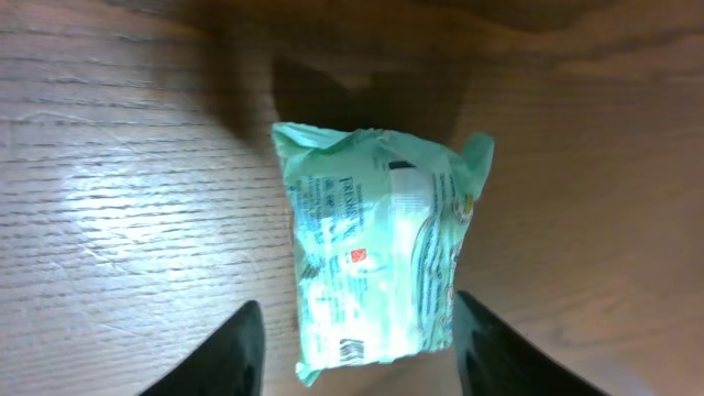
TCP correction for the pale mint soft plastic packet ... Right 1.0cm; up 3.5cm.
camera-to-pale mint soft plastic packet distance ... 9.2cm.
